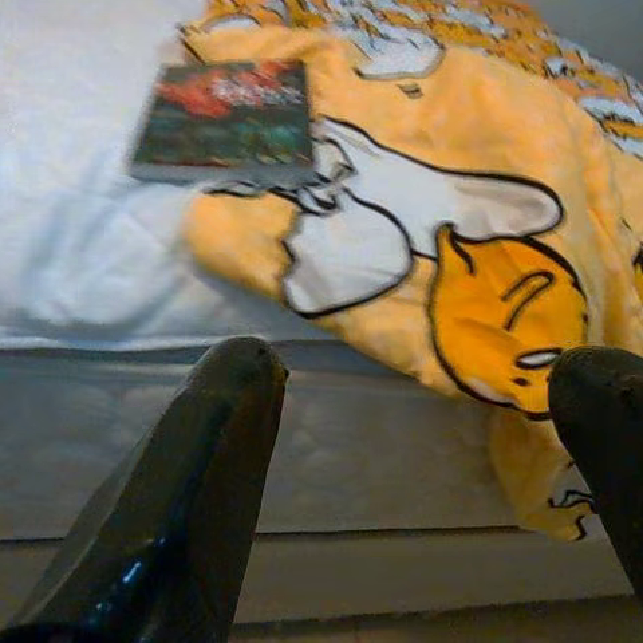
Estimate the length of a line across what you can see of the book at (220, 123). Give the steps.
True size ≈ 13.2 cm
Opposite edges: (144, 123), (310, 123)
Size in pixels = 310 - 144 = 166 px
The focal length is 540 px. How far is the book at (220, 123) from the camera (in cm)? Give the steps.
Depth = focal length · true size / size in pixels = 540 · 13.2 / 166 = 42.9 cm
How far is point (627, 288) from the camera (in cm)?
37.8
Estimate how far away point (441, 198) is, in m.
0.41
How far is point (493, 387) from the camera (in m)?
0.31
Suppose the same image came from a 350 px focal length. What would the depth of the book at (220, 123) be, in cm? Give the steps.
Depth = focal length · true size / size in pixels = 350 · 13.2 / 166 = 27.8 cm
